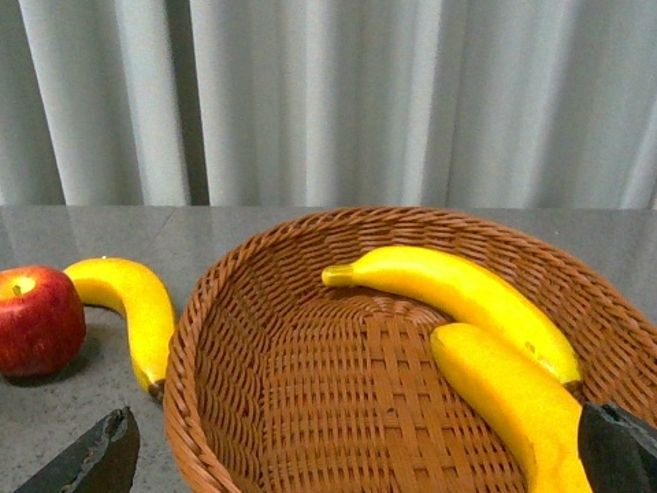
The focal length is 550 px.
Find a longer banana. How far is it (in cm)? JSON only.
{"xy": [441, 280], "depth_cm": 38.6}
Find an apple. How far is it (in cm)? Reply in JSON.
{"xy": [25, 311], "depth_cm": 33.4}
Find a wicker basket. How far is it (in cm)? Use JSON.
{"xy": [322, 440], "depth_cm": 29.6}
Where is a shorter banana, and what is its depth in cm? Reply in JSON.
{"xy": [125, 286], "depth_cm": 40.1}
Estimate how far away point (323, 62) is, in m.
0.565
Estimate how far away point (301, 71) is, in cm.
58.5
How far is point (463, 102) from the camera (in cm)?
61.4
